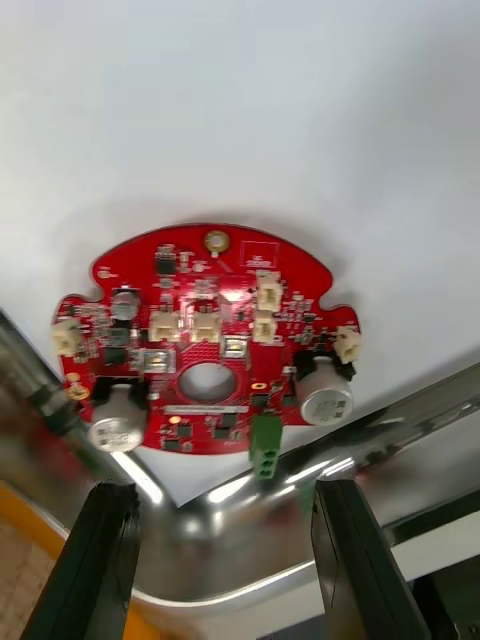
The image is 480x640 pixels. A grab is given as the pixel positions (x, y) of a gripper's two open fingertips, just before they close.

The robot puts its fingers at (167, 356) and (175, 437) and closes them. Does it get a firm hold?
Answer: No

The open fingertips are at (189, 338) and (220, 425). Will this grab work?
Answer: No

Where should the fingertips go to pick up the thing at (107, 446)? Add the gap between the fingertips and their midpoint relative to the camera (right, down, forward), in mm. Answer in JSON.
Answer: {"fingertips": [[106, 327], [124, 461]], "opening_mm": 59, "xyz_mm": [-36, 29, 123]}

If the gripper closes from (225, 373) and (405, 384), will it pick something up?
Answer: Yes

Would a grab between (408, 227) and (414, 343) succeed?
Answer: No

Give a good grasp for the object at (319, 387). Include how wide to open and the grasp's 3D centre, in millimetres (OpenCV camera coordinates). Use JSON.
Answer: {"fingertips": [[280, 346], [363, 391]], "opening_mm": 35, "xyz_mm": [29, 18, 120]}

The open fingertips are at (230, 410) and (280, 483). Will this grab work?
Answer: No

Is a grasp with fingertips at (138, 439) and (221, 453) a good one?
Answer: No

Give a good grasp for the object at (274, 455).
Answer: [[218, 433], [305, 442]]

